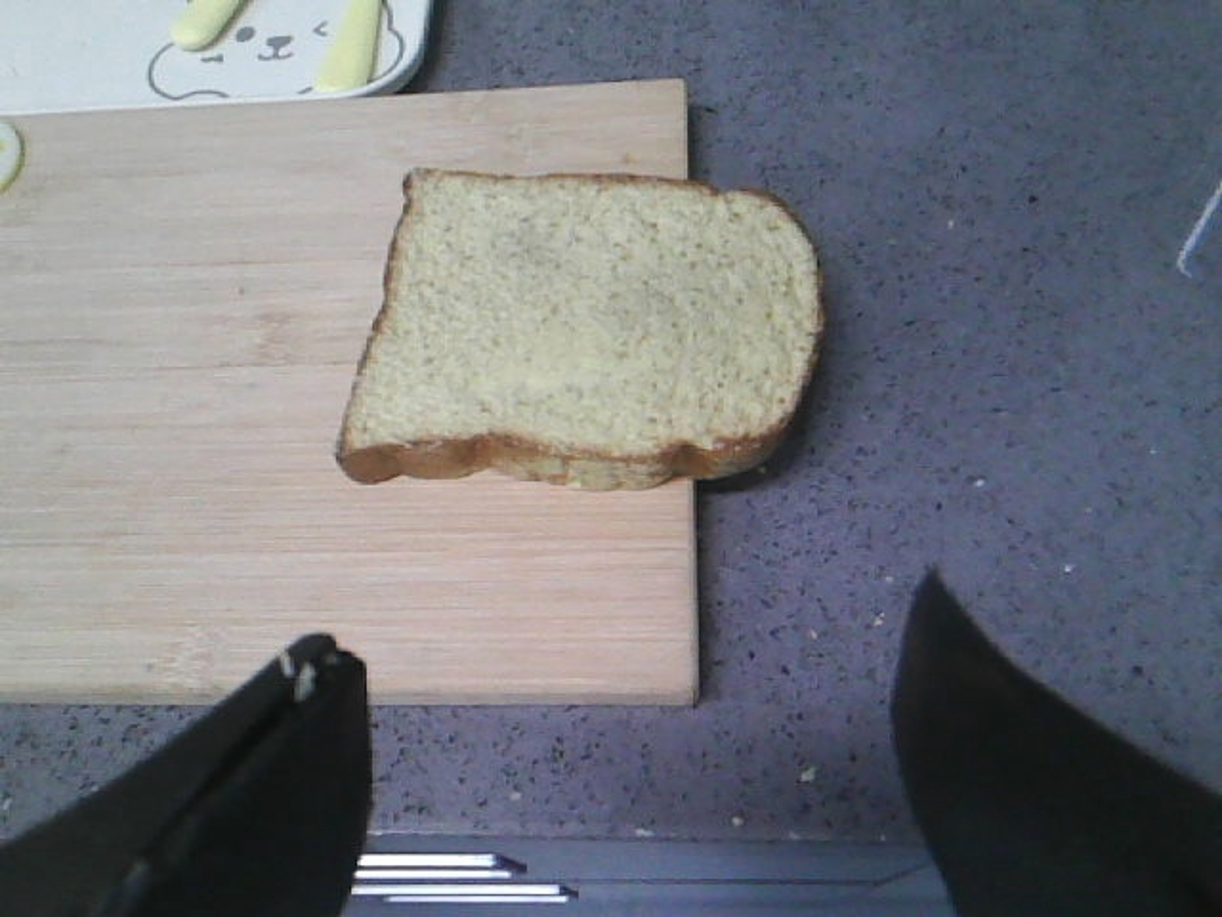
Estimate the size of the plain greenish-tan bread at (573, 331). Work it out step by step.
Actual span ≈ 13.8 cm
Endpoints: (375, 325), (817, 339)
Span in the image = sqrt((817 - 375)^2 + (339 - 325)^2) = 442 px
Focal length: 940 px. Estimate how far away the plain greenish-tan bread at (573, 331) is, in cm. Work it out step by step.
Depth = focal length * actual span / span in the image = 940 * 13.8 / 442 = 29.3 cm
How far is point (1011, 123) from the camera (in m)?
0.360
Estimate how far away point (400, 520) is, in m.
0.286
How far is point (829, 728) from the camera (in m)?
0.258
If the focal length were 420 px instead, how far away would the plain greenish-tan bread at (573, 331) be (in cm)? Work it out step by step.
Depth = focal length * actual span / span in the image = 420 * 13.8 / 442 = 13.1 cm
